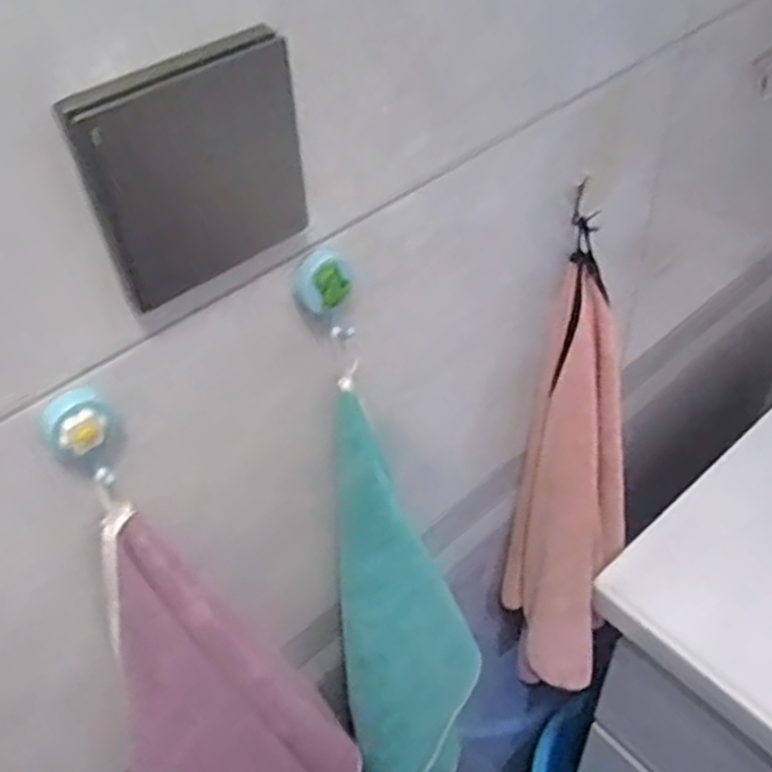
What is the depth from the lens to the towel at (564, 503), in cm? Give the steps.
Edges: (600, 289), (525, 680)
Actual size across the line of sight ≈ 32.5 cm
Size in pixels = √((600 − 525)² + (680 − 289)²) = 398 px
Focal length ≈ 780 px
Depth = focal length × actual size ÷ size in pixels = 780 × 32.5 ÷ 398 = 63.7 cm
